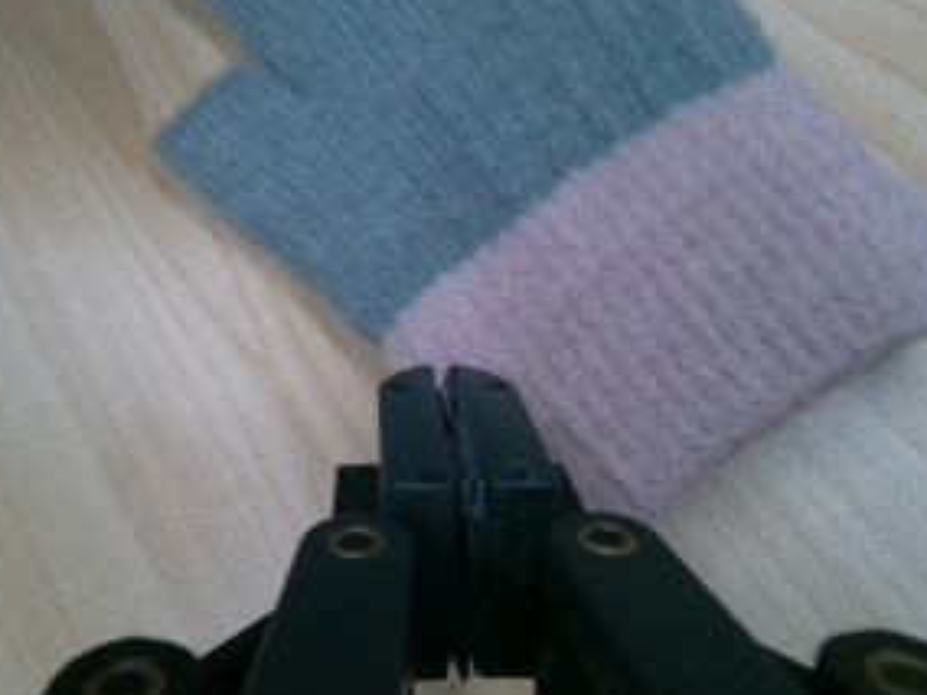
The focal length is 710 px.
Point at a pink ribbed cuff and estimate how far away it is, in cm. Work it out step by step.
Pixel: (729, 262)
Opposite edges: (589, 168), (756, 433)
Apparent size = √((756 - 589)² + (433 - 168)²) = 313 px
Real size ≈ 5.0 cm
Distance = focal length × real size / apparent size = 710 × 5.0 / 313 = 11.3 cm
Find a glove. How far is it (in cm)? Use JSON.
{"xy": [536, 164], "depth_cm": 12.3}
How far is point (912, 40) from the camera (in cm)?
12.8
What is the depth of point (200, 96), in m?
0.14
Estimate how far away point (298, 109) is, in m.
0.14
